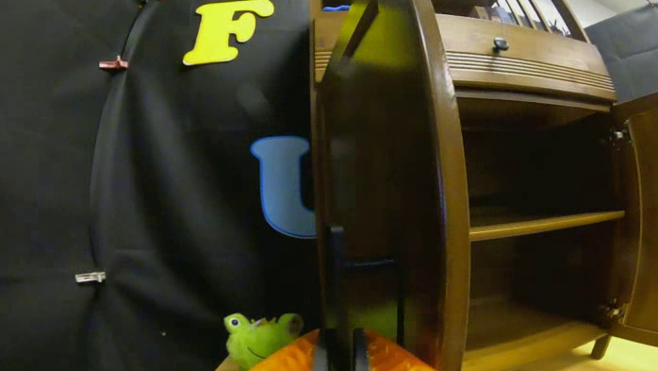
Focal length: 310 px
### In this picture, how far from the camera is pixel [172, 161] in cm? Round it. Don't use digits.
sixty centimetres

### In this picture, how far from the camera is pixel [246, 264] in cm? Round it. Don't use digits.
fifty-eight centimetres

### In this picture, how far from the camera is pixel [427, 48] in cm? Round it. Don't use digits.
ten centimetres

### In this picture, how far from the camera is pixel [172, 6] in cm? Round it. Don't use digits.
sixty-four centimetres

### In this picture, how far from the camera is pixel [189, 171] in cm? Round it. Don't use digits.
sixty centimetres

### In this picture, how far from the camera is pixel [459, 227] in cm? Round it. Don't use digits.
nine centimetres

